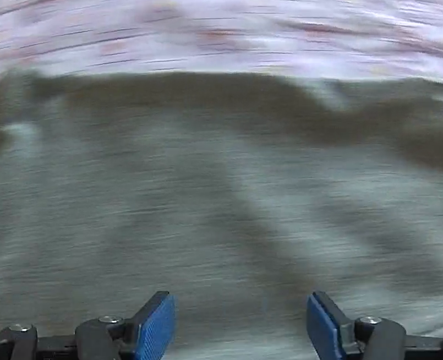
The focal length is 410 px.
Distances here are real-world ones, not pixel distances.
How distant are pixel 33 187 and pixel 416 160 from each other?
0.809 feet

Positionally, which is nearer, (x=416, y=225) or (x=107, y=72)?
(x=416, y=225)

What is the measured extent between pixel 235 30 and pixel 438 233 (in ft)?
0.71

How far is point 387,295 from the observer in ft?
0.68

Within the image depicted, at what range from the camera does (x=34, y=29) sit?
34.3 centimetres

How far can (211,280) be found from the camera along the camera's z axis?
0.725 feet

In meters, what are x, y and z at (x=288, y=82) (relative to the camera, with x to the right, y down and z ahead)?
(0.043, -0.065, 0.268)

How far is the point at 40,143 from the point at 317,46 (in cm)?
21.8

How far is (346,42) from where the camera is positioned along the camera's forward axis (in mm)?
310

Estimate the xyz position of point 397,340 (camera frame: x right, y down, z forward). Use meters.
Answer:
(0.041, 0.037, 0.086)

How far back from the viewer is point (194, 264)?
8.86 inches

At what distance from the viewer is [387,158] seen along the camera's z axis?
0.24 m

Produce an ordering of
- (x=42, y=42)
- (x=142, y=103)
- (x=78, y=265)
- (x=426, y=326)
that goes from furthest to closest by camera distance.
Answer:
(x=42, y=42) > (x=142, y=103) > (x=78, y=265) > (x=426, y=326)

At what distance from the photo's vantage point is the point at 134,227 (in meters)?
0.24

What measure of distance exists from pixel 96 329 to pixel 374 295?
16.3 centimetres

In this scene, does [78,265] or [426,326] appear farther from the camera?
[78,265]

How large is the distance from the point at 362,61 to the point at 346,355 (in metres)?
0.26

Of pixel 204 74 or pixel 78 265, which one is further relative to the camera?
pixel 204 74

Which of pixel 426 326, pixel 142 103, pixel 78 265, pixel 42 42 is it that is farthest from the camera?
pixel 42 42

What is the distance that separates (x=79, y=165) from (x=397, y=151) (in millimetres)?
202

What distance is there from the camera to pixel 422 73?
0.29m

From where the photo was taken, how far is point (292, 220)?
0.760 feet

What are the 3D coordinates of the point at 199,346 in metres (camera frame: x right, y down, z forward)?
(-0.012, 0.087, 0.207)
